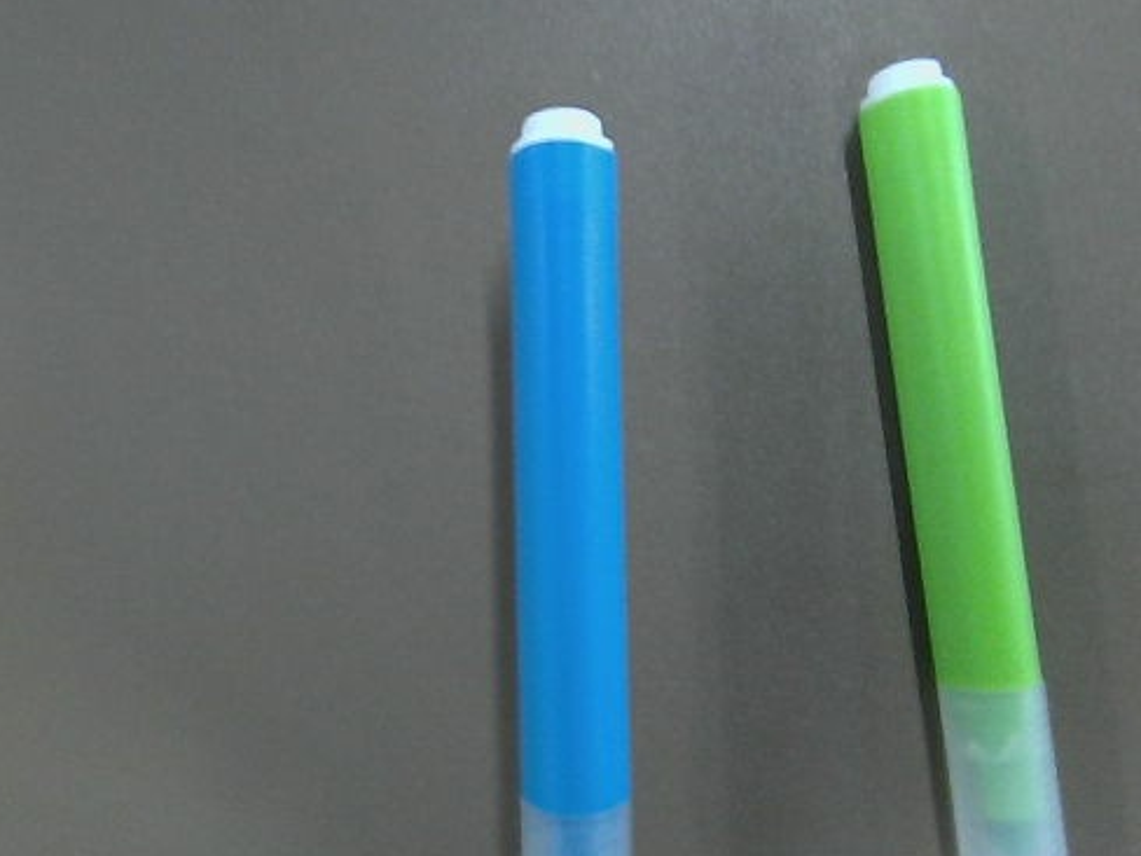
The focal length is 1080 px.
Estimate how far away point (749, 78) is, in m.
0.187
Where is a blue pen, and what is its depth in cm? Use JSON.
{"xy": [566, 321], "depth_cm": 14.7}
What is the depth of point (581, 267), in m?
0.147
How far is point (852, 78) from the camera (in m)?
0.185
